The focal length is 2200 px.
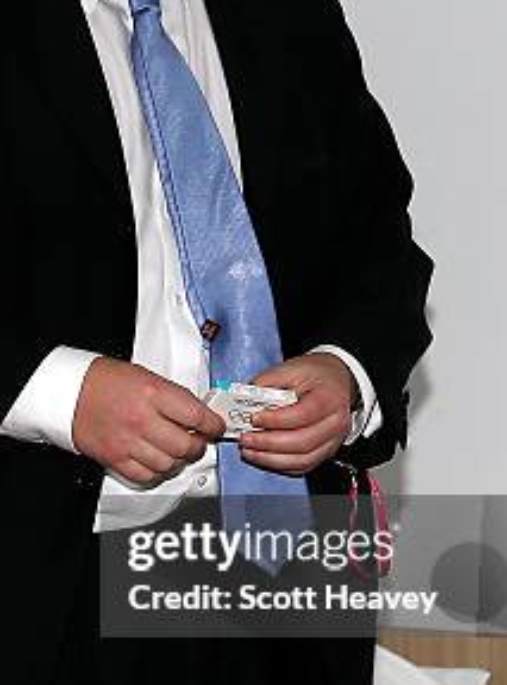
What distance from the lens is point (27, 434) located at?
1564 millimetres

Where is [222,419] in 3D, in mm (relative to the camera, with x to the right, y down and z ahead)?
(-22, 55, 1563)

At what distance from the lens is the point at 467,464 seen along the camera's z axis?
10.7 feet

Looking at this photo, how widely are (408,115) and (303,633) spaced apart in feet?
5.96

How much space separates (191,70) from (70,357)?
11.7 inches

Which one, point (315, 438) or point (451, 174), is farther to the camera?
point (451, 174)

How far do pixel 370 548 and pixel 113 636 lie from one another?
0.84 feet

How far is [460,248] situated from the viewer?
129 inches

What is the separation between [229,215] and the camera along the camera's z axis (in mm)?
1649

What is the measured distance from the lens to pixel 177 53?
5.59 ft

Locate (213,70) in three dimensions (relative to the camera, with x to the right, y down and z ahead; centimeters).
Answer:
(-3, -22, 176)

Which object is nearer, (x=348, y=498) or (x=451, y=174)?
(x=348, y=498)

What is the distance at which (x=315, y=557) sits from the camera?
1.69m

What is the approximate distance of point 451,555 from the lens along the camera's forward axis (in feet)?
10.7

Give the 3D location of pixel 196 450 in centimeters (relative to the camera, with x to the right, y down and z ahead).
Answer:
(-4, 8, 153)

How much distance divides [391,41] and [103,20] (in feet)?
5.59

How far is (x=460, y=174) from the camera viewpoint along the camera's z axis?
3.29 meters

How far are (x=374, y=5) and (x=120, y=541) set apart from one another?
76.0 inches

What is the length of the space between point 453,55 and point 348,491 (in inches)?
66.5

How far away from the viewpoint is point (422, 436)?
3336mm
